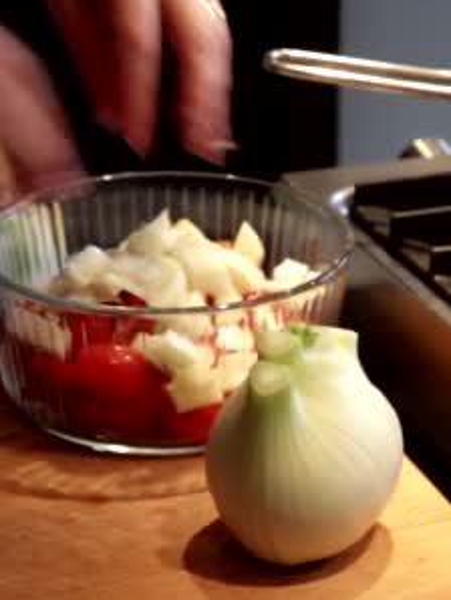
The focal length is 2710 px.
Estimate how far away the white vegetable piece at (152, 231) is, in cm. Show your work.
Edge pixels: (121, 249), (170, 214)
Actual size ≈ 3.5 cm
Size in the image = √((170 − 121)² + (249 − 214)²) = 60 px
Distance = focal length × actual size ÷ size in the image = 2710 × 3.5 ÷ 60 = 158.1 cm
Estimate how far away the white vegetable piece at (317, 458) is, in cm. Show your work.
Edge pixels: (300, 324), (300, 564)
Actual size ≈ 12.4 cm
Size in the image = 564 − 324 = 240 px
Distance = focal length × actual size ÷ size in the image = 2710 × 12.4 ÷ 240 = 140.0 cm
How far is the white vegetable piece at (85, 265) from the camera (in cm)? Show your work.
Edge pixels: (101, 248), (71, 282)
Actual size ≈ 2.6 cm
Size in the image = √((101 − 71)² + (282 − 248)²) = 45 px
Distance = focal length × actual size ÷ size in the image = 2710 × 2.6 ÷ 45 = 156.6 cm
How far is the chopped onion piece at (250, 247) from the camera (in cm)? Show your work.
Edge pixels: (234, 237), (265, 259)
Actual size ≈ 2.3 cm
Size in the image = √((265 − 234)² + (259 − 237)²) = 38 px
Distance = focal length × actual size ÷ size in the image = 2710 × 2.3 ÷ 38 = 164.0 cm
